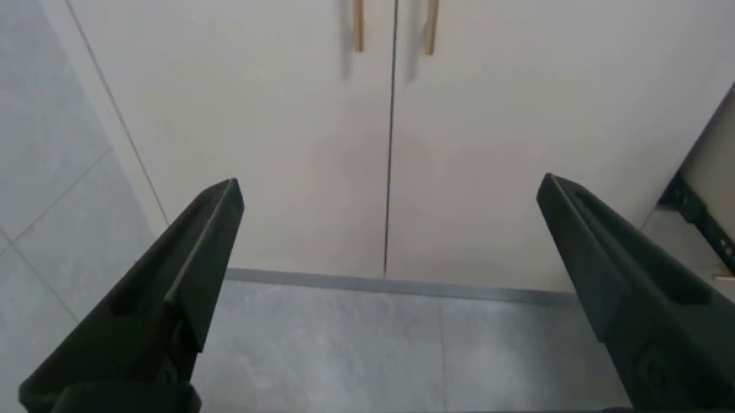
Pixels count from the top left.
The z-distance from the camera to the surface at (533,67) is 19 inches.
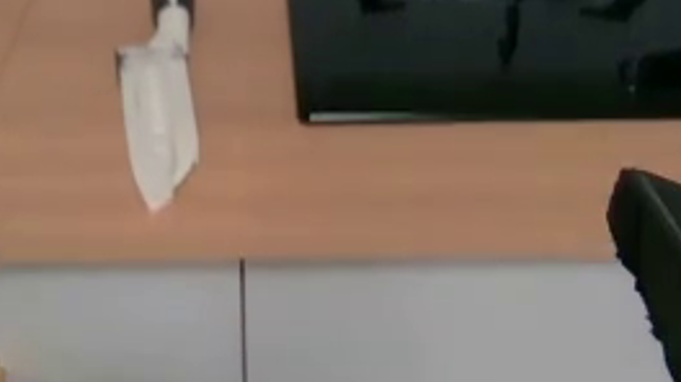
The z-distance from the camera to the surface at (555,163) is 19 inches.
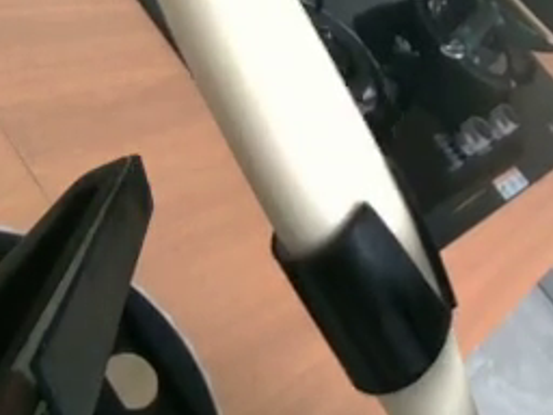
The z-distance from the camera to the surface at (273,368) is 20 inches.
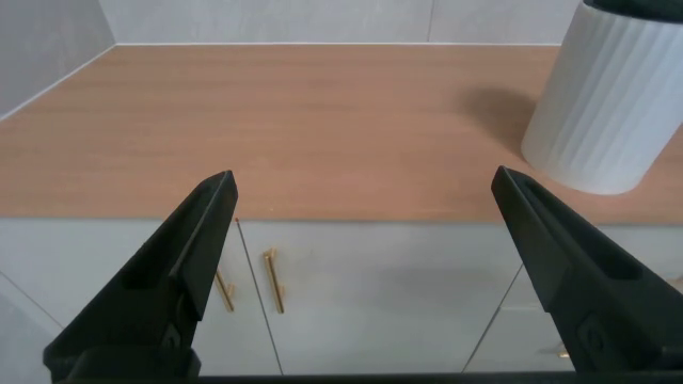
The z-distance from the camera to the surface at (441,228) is 17 inches.
